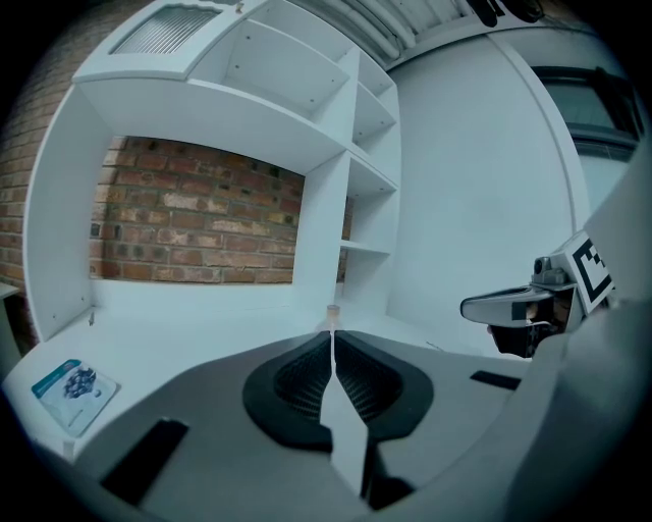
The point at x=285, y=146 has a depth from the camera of 360 mm.
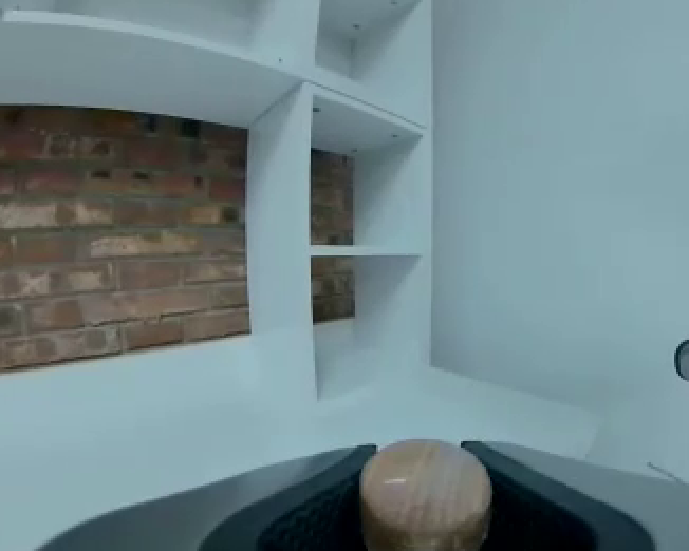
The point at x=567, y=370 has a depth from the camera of 660 mm.
